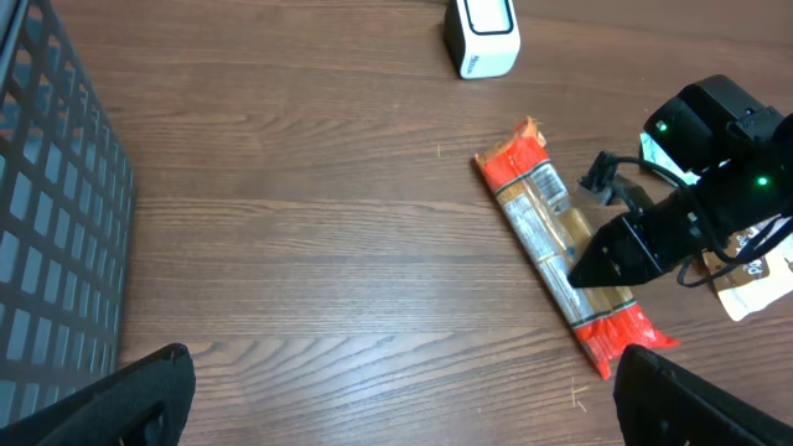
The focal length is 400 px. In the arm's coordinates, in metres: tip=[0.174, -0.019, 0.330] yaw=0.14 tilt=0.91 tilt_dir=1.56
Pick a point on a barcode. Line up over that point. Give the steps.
Barcode: pixel (547, 179)
Spot straight below the gripper: (328, 399)
Offset right in the image ≈ 0.242 m
Offset up in the image ≈ 0.250 m
Image right, in the arm's axes = (cos(yaw), sin(yaw)) = (cos(0.14), sin(0.14)) = (0.990, 0.140)
Image up, in the arm's axes = (-sin(yaw), cos(yaw)) = (-0.140, 0.990)
Move = offset right × image right + offset up × image up = 0.242 × (0.990, 0.140) + 0.250 × (-0.140, 0.990) = (0.205, 0.281) m
Goal = tip + move = (0.174, -0.019) + (0.205, 0.281) = (0.379, 0.262) m
Length of the move = √(0.205² + 0.281²) = 0.348 m
Already lined up (within 0.02 m)? 0.348 ≥ 0.02, so no
